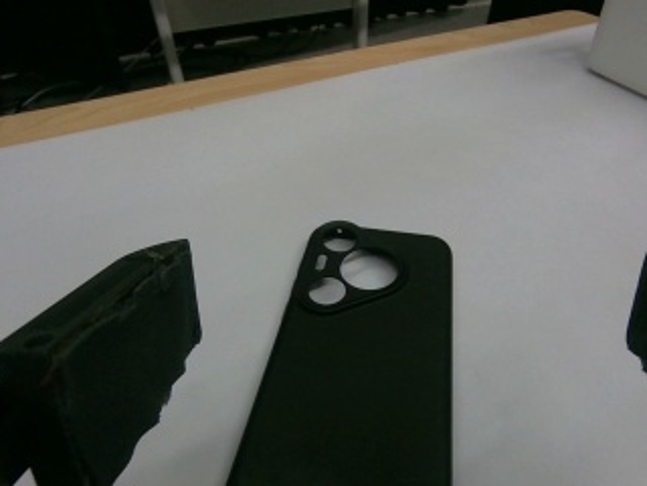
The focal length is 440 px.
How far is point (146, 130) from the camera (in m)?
0.326
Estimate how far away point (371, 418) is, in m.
0.167
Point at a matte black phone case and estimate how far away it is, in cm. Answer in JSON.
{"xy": [348, 424], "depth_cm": 16.5}
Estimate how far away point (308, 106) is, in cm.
36.4
